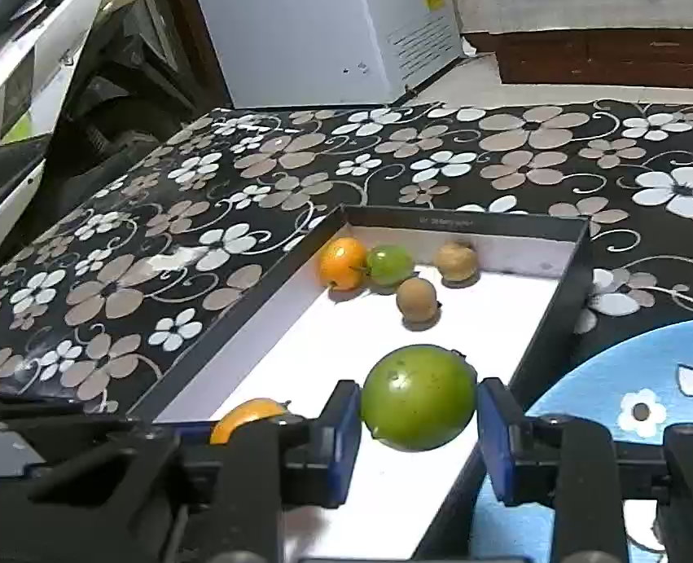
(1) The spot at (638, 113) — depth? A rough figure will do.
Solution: Around 50 centimetres.
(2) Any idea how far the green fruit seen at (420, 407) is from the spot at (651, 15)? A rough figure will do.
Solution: Around 176 centimetres.
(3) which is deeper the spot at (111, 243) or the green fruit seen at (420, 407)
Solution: The spot at (111, 243).
